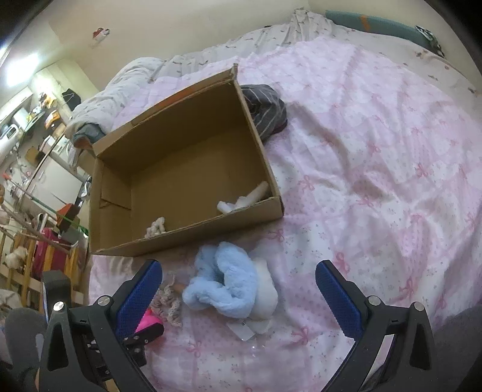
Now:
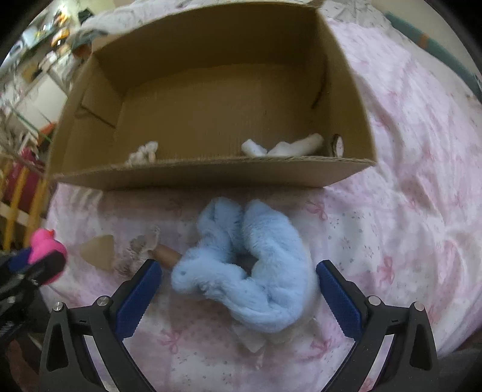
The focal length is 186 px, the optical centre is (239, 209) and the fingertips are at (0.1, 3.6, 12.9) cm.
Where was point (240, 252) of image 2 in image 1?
[220, 275]
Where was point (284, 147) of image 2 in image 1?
[242, 200]
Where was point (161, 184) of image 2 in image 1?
[171, 245]
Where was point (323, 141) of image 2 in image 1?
[268, 186]
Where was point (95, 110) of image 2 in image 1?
[112, 200]
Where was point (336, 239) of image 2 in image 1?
[291, 252]
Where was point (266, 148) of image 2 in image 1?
[234, 202]
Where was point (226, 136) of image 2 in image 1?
[207, 201]
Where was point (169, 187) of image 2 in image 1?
[177, 245]
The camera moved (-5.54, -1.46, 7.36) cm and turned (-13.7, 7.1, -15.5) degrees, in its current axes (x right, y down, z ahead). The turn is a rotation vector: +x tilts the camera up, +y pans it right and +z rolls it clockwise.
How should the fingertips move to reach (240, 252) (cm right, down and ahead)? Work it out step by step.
Match in image 1: (220, 275)
Lens distortion: small
Without the rotation = (220, 275) rotated by (13.7, -7.1, 15.5) degrees = (187, 219)
Shift in x = 187 - 240 = -53 px
Pixels from centre = 187 - 239 = -52 px
Depth = (focal length * move right - pixels from centre * move ahead) / shift = (186 * (-5.54) - (-52) * 7.36) / (-53) = (-1030.44 - (-382.72)) / (-53) = -647.72 / (-53) = 12.2 cm
Right of the camera = (x - centre x) * depth / focal length = (240 - 239) * 12.2 / 186 = 0.1 cm
Down from the camera = (y - centre y) * depth / focal length = (252 - 209) * 12.2 / 186 = 2.8 cm
From the fingertips = (right, down, depth) - fingertips = (0.1, 2.8, 12.2) - (0.1, 3.6, 12.9) = (0.0, -0.8, -0.7) cm
Between the fingers? yes
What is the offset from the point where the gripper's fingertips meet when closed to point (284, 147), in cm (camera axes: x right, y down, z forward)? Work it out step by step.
Match in image 1: (242, 200)
Lens distortion: small
Without the rotation = (242, 200) rotated by (13.7, -7.1, 15.5) degrees = (227, 152)
Shift in x = 227 - 284 = -57 px
Pixels from centre = 227 - 239 = -12 px
Depth = (focal length * move right - pixels from centre * move ahead) / shift = (186 * (-5.54) - (-12) * 7.36) / (-57) = (-1030.44 - (-88.32)) / (-57) = -942.12 / (-57) = 16.5 cm
Right of the camera: about 4.3 cm
Down from the camera: about -5.8 cm
From the fingertips = (right, down, depth) - fingertips = (4.3, -5.8, 16.5) - (0.1, 3.6, 12.9) = (4.2, -9.4, 3.6) cm
Between the fingers? no
